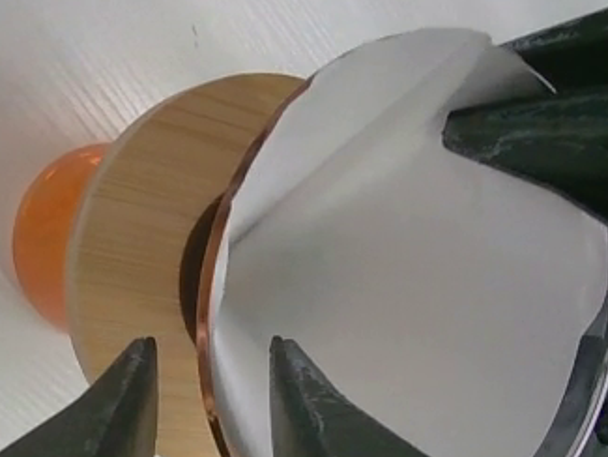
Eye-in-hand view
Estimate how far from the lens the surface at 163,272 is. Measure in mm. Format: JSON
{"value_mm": 200}

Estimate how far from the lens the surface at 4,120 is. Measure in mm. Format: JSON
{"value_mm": 301}

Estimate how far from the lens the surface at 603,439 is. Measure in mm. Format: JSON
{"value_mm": 516}

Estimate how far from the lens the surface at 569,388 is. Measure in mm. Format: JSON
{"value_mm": 195}

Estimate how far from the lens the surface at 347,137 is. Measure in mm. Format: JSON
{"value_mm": 170}

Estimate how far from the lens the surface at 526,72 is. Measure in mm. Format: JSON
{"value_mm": 168}

